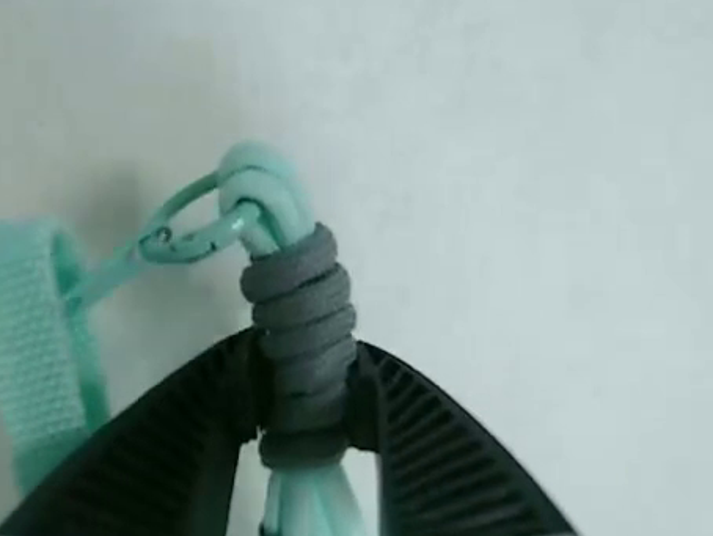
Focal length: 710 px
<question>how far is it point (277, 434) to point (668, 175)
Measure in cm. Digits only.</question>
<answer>12.6</answer>
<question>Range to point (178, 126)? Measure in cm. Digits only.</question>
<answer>15.3</answer>
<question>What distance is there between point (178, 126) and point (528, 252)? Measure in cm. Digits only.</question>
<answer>8.9</answer>
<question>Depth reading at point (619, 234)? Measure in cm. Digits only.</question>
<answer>18.4</answer>
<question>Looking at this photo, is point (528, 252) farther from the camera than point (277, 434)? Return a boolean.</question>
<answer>True</answer>
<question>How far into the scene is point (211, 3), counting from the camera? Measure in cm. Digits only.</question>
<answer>15.3</answer>
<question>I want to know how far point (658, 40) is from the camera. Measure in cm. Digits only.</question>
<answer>18.5</answer>
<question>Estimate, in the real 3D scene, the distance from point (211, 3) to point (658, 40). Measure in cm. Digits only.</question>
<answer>11.5</answer>
